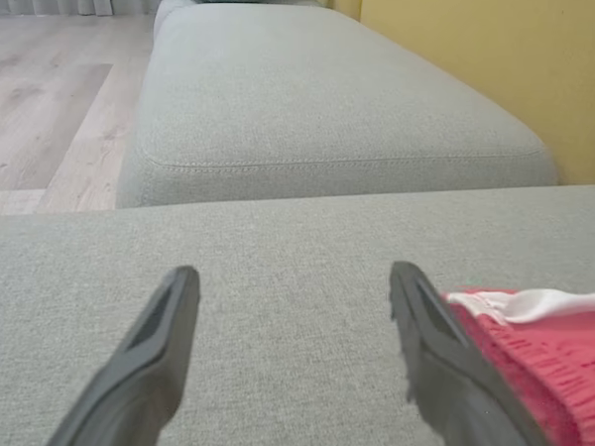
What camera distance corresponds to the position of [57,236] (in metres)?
0.339

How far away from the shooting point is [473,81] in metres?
0.894

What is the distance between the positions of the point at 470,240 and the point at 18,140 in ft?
4.752

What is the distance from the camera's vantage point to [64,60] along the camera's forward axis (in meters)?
2.217

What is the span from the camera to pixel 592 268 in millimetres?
311

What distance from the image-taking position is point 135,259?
0.310 meters

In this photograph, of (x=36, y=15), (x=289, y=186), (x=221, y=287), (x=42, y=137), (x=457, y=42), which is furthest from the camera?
(x=36, y=15)

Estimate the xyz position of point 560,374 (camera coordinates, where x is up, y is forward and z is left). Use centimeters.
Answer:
(-5.5, 17.4, -9.6)

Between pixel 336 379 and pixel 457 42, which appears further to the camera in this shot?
pixel 457 42

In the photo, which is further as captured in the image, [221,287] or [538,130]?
[538,130]

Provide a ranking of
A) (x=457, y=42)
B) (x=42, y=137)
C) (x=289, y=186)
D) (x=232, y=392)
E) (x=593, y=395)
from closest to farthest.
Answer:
1. (x=593, y=395)
2. (x=232, y=392)
3. (x=289, y=186)
4. (x=457, y=42)
5. (x=42, y=137)

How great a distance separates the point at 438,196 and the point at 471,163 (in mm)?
202

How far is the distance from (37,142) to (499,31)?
4.093ft

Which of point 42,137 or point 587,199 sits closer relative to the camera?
point 587,199

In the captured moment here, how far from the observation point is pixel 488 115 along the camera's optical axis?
2.204 ft

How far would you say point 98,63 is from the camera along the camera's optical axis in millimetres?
2217

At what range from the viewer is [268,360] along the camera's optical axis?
0.234 meters

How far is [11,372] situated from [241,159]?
0.365 m

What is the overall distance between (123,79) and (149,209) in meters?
1.836

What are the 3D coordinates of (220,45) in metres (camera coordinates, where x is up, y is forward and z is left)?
(0.329, 0.902, 0.142)

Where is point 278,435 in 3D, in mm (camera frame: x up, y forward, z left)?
(-89, 199, 8)

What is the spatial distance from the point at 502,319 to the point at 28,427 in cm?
21.0

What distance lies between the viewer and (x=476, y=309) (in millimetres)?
220
